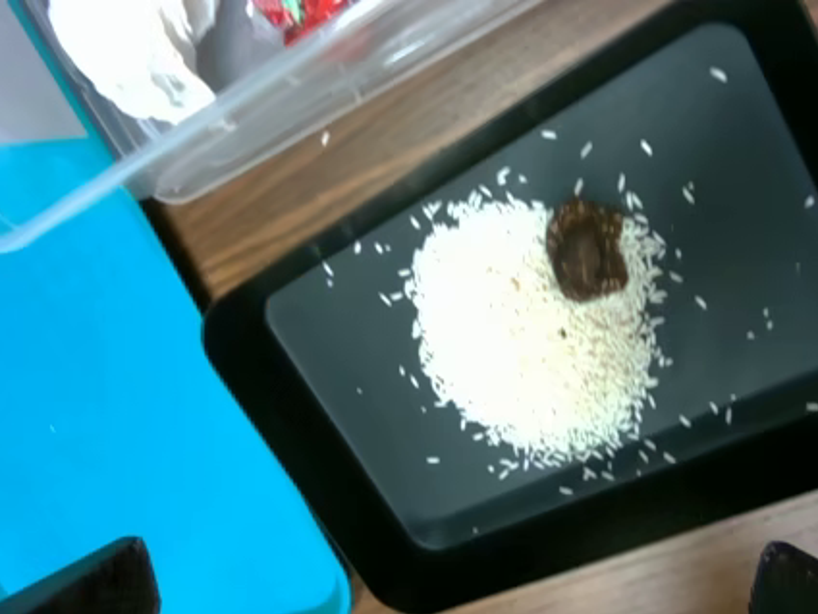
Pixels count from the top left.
How big is the gap between the gripper tips and the black tray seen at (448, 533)?
Options: 25.7 centimeters | 55.9 centimeters
=> 25.7 centimeters
